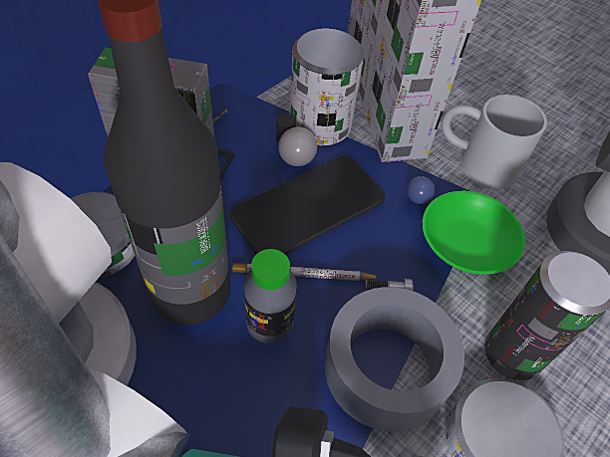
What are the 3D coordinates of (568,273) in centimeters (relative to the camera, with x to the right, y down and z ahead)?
(18.9, 3.2, 40.4)

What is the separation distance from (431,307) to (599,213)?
0.687 feet

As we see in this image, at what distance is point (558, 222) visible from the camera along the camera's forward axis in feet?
1.88

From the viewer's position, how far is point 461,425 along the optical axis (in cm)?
43.5

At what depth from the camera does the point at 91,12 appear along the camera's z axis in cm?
216.1

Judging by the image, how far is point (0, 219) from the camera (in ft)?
1.04

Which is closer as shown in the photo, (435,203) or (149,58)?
(149,58)

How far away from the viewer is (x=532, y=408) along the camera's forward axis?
446 millimetres

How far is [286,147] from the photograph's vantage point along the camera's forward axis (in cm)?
59.8

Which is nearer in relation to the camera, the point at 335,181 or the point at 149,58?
the point at 149,58

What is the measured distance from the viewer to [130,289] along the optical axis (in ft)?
1.72

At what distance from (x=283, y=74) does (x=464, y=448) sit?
1.75 m

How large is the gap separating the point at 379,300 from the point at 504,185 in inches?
9.46

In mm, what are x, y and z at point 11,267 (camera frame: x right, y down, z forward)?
(-152, 20, 287)

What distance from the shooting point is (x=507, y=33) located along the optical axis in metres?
0.80

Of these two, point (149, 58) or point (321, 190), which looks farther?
point (321, 190)

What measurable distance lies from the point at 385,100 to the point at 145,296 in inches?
12.57
